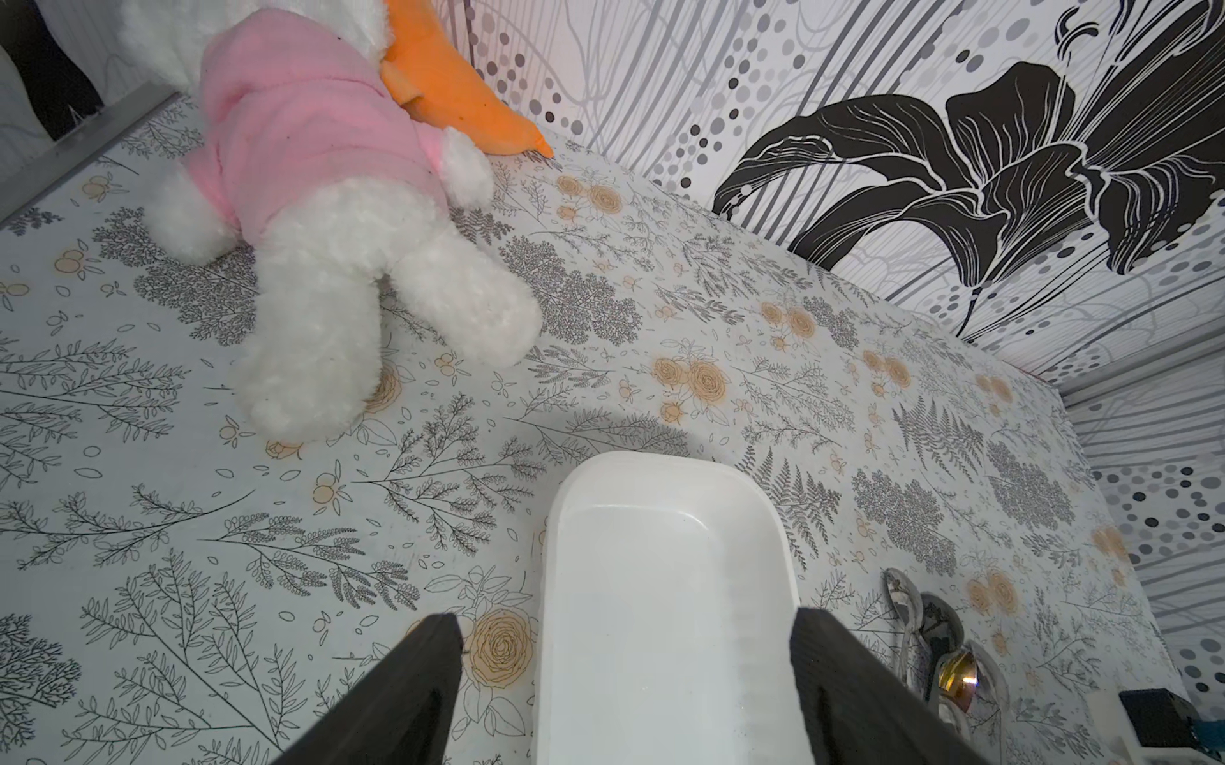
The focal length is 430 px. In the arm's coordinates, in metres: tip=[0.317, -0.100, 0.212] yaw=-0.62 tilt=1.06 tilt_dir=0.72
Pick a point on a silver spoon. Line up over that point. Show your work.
Silver spoon: at (899, 588)
Going straight down, the gripper lands at: (493, 649)
Gap right in the picture ≈ 0.351 m
Gap up in the picture ≈ 0.045 m
Picture right, in the arm's axes = (cos(yaw), sin(yaw)) = (cos(-0.62), sin(-0.62)) = (0.814, -0.581)
Picture up, in the arm's axes = (-sin(yaw), cos(yaw)) = (0.581, 0.814)
Move = gap right × picture right + gap up × picture up = 0.351 × (0.814, -0.581) + 0.045 × (0.581, 0.814) = (0.312, -0.167) m
Goal = tip + move = (0.317, -0.100) + (0.312, -0.167) = (0.629, -0.267) m
Distance to move = √(0.312² + (-0.167)²) = 0.354 m
Lined up already (within 0.02 m)? 0.354 ≥ 0.02, so no
